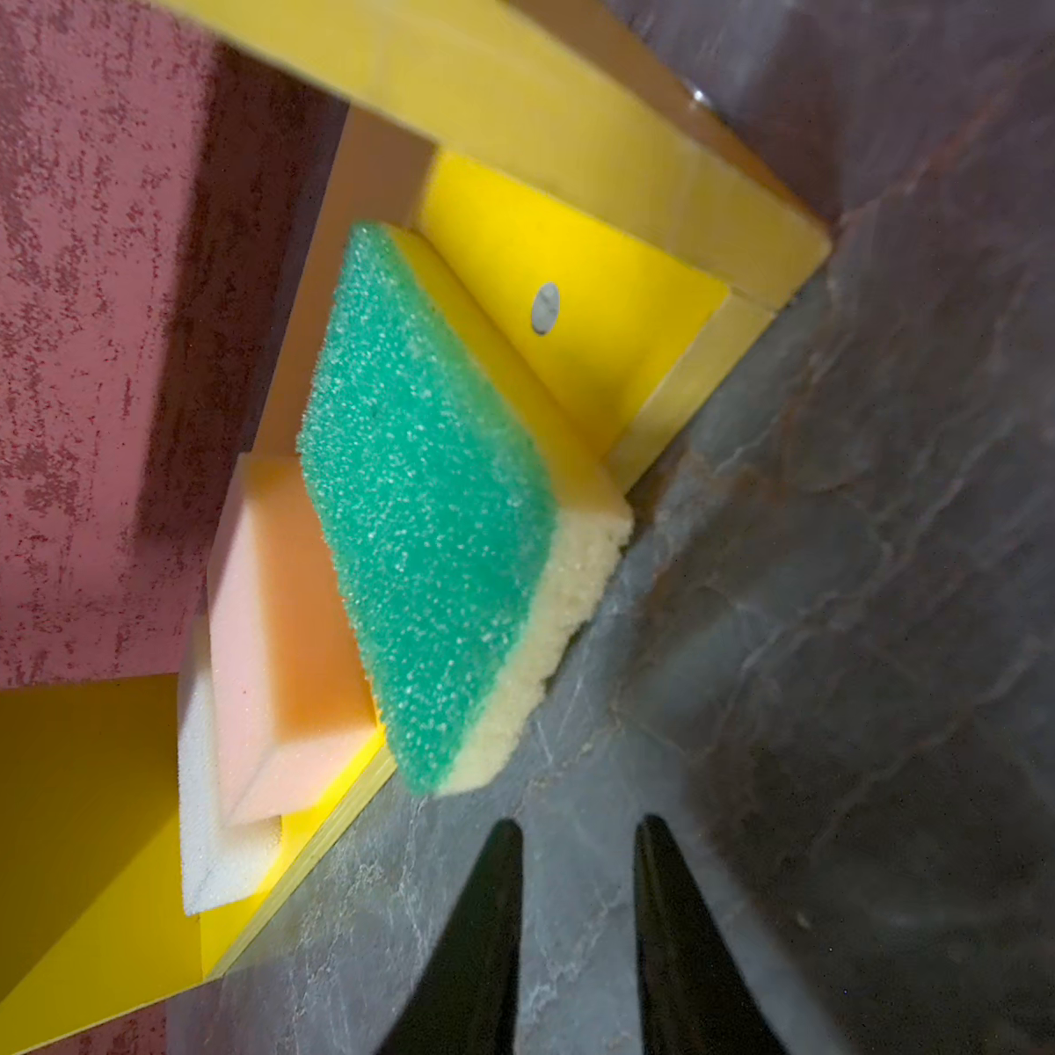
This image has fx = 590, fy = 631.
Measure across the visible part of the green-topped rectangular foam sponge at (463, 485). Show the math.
True span ≈ 11.1 cm
Edges: (381, 225), (534, 706)
Span in the image = √((534 − 381)² + (706 − 225)²) = 505 px
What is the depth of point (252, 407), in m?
0.388
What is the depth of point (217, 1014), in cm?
38.8
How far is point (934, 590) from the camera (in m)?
0.074
